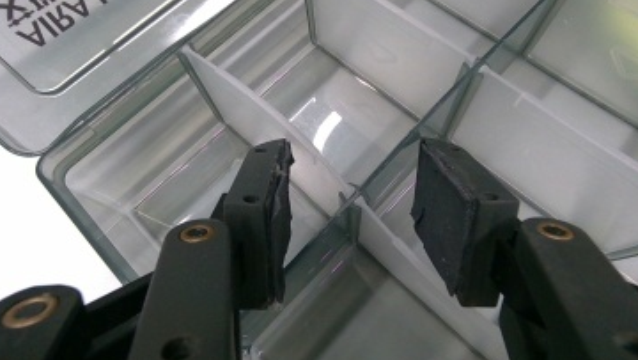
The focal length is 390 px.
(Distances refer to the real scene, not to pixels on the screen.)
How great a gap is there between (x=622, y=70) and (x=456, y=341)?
10.2cm

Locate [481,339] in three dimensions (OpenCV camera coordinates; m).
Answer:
(0.040, 0.040, 0.095)

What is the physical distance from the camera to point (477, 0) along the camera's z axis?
5.61 inches

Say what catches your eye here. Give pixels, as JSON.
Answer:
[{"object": "white divider", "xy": [261, 123]}]

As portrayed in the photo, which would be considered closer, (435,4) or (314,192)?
(314,192)

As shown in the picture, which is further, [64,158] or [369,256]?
[369,256]

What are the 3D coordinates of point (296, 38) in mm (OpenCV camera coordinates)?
(-9, -58, 156)

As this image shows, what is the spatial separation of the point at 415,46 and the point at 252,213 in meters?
0.074

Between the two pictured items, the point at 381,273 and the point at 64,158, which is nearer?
the point at 64,158

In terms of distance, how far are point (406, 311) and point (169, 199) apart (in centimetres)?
8.8

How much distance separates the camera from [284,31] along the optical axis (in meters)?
0.156

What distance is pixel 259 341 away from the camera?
0.382ft

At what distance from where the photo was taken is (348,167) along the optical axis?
0.135m

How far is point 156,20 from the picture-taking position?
0.542 feet

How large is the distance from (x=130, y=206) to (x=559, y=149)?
136 millimetres

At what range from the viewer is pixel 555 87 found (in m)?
0.140

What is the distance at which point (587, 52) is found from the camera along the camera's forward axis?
0.125 meters

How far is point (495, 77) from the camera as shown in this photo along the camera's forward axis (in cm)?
9.6
